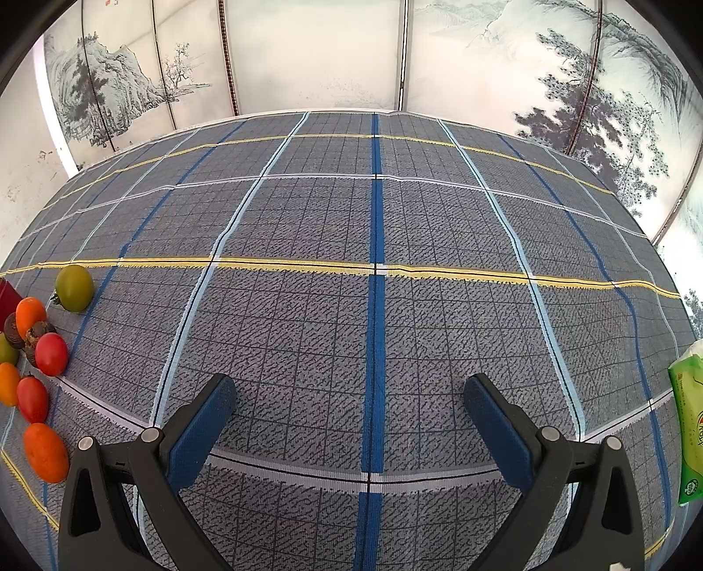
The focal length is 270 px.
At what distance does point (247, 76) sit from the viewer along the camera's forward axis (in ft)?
1.78

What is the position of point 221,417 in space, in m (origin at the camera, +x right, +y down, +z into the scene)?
(-0.049, 0.046, 0.089)

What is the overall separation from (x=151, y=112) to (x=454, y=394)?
141.5cm

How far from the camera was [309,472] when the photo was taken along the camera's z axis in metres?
0.09

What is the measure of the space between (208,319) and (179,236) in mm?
92

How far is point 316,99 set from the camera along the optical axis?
608mm

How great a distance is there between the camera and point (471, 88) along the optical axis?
0.48 m

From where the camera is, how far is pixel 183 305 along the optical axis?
5.41 inches

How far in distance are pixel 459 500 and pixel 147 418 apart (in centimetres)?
14.8

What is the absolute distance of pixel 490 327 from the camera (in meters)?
0.13

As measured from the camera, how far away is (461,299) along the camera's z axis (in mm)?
140

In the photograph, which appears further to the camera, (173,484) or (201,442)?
(201,442)

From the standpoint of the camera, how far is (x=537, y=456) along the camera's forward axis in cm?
5.2

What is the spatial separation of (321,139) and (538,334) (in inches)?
11.39

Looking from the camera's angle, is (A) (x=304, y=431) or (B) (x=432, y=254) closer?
(A) (x=304, y=431)

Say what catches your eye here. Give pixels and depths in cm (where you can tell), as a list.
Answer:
- grey plaid tablecloth [308, 229]: 17.4 cm
- painted landscape screen [308, 56]

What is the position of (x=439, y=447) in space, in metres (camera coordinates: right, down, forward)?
(0.037, 0.061, 0.096)

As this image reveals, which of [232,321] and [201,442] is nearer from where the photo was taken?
[201,442]
